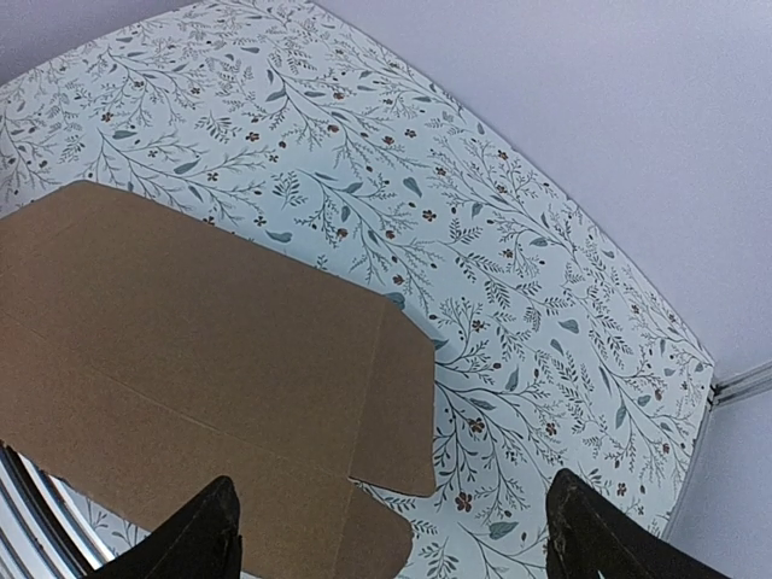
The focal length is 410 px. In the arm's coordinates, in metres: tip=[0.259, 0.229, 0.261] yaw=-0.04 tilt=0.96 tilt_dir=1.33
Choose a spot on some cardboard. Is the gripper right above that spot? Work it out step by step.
Cardboard: pixel (175, 355)
Where the gripper would land: (328, 495)
Error right in the picture ≈ -0.094 m
Error up in the picture ≈ 0.074 m
Picture right, in the arm's axes = (cos(yaw), sin(yaw)) = (cos(-0.04), sin(-0.04)) = (0.999, -0.040)
Picture up, in the arm's axes = (-sin(yaw), cos(yaw)) = (0.040, 0.999)
Move = error right × picture right + error up × picture up = -0.094 × (0.999, -0.040) + 0.074 × (0.040, 0.999) = (-0.091, 0.078) m
Target = tip + move = (0.259, 0.229) + (-0.091, 0.078) = (0.168, 0.307) m
Length of the move = √((-0.091)² + 0.078²) = 0.120 m
Lined up (within 0.02 m)? 0.120 ≥ 0.02, so no
